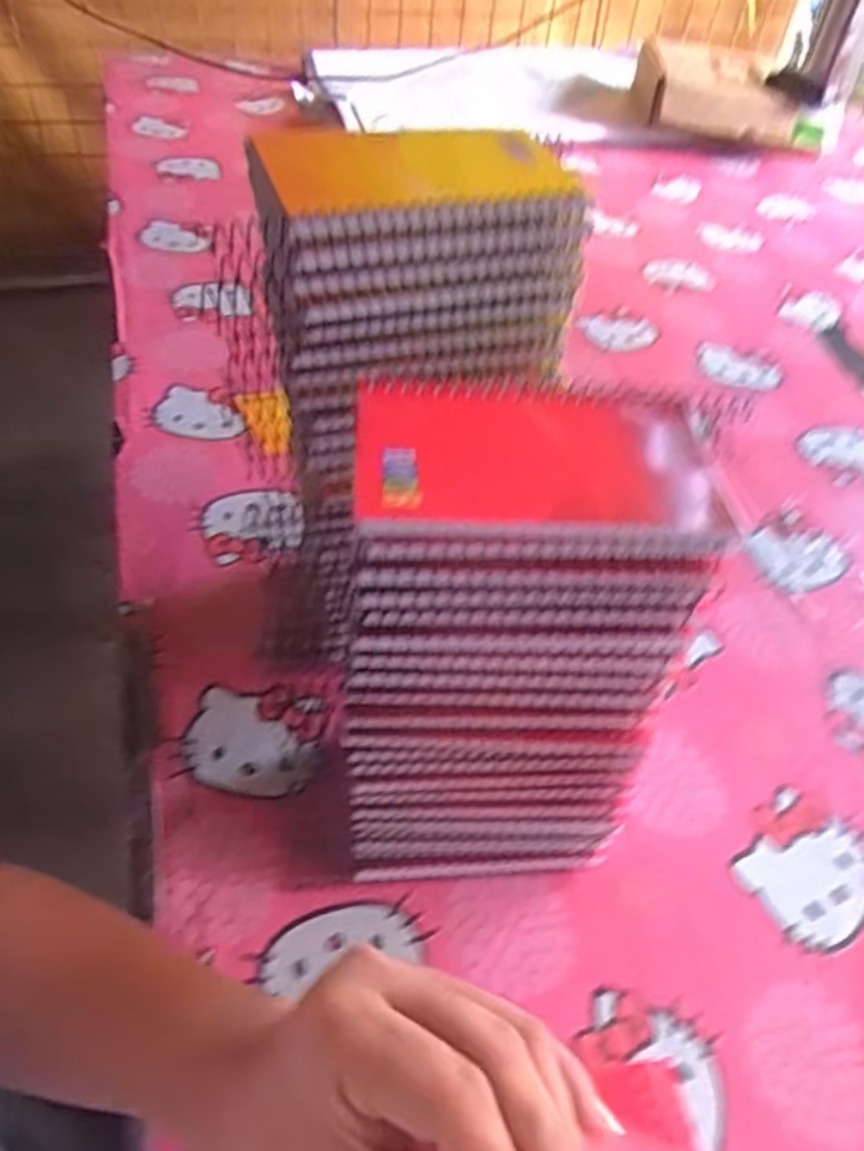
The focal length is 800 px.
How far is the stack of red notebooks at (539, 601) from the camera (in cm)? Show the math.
Opposite edges: (536, 389), (536, 868)
Physical size ≈ 22.0 cm
Apparent size = 868 - 389 = 479 px
Depth = focal length × physical size / apparent size = 800 × 22.0 / 479 = 36.7 cm
